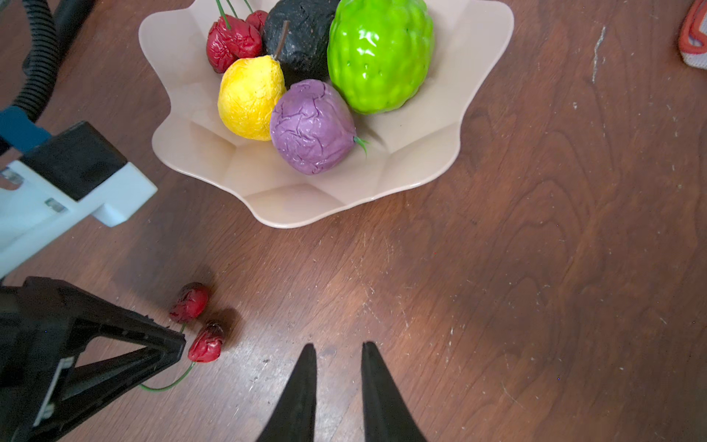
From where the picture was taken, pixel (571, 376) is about 17.2 centimetres away.
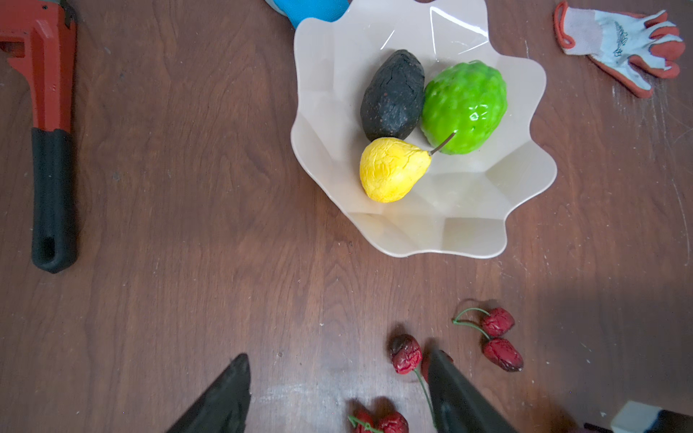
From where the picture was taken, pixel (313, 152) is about 20.4 centimetres away.
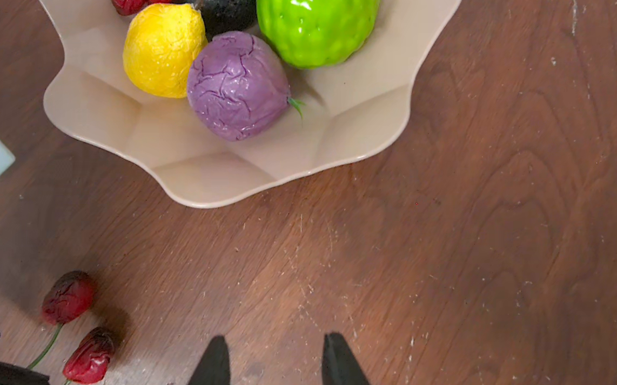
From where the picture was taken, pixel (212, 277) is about 23.7 centimetres away.
